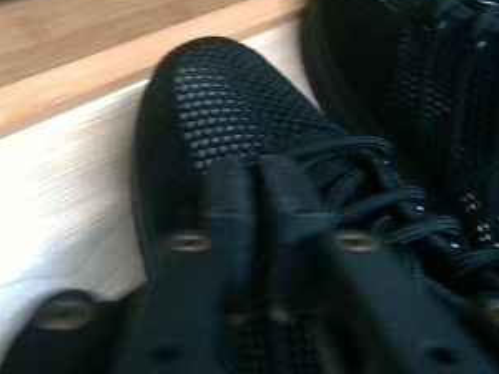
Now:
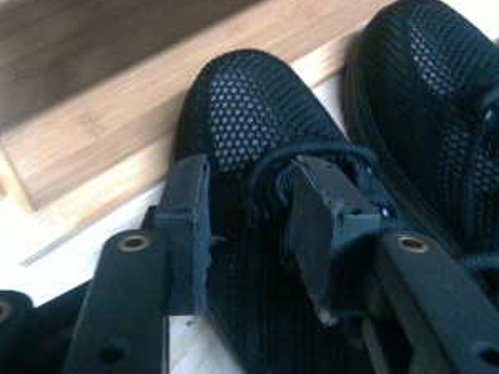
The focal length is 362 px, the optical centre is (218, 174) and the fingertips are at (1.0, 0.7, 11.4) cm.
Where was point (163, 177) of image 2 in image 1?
[110, 86]
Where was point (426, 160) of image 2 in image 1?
[380, 80]
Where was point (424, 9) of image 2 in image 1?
out of view
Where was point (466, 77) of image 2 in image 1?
out of view
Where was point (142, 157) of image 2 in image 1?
[87, 63]
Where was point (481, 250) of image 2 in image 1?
[433, 159]
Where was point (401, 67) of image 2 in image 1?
out of view
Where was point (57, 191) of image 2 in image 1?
out of view
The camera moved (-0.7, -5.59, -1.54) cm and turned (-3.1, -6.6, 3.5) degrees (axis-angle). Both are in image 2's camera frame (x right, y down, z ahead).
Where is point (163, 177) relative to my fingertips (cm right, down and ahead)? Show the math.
In image 1: (110, 86)
Lens distortion: small
Corrected for the turn = (110, 86) rotated by (3.1, 6.6, -3.5) degrees = (147, 73)
Disparity in y = 73 - 177 = -104 px
Pixels from centre = 73 - 174 = -101 px
Depth = (focal length * move down - pixels from centre * move ahead) / disparity = (362 * (-5.59) - (-101) * (-1.54)) / (-104) = (-2023.58 - 155.54) / (-104) = -2179.12 / (-104) = 21.0 cm
Right of the camera = (x - centre x) * depth / focal length = (163 - 218) * 21.0 / 362 = -3.2 cm
Down from the camera = (y - centre y) * depth / focal length = (177 - 174) * 21.0 / 362 = 0.2 cm
Offset = (right, down, depth) - fingertips = (-3.2, 0.2, 21.0) - (1.0, 0.7, 11.4) = (-4.2, -0.5, 9.6) cm
Between the fingers? no
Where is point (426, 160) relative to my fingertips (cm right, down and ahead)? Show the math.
In image 1: (380, 80)
Lens distortion: small
Corrected for the turn = (380, 80) rotated by (3.1, 6.6, -3.5) degrees = (429, 40)
Disparity in y = 40 - 160 = -120 px
Pixels from centre = 40 - 174 = -134 px
Depth = (focal length * move down - pixels from centre * move ahead) / disparity = (362 * (-5.59) - (-134) * (-1.54)) / (-120) = (-2023.58 - 206.36) / (-120) = -2229.94 / (-120) = 18.6 cm
Right of the camera = (x - centre x) * depth / focal length = (426 - 218) * 18.6 / 362 = 10.7 cm
Down from the camera = (y - centre y) * depth / focal length = (160 - 174) * 18.6 / 362 = -0.7 cm
Offset = (right, down, depth) - fingertips = (10.7, -0.7, 18.6) - (1.0, 0.7, 11.4) = (9.7, -1.4, 7.2) cm
Between the fingers? no
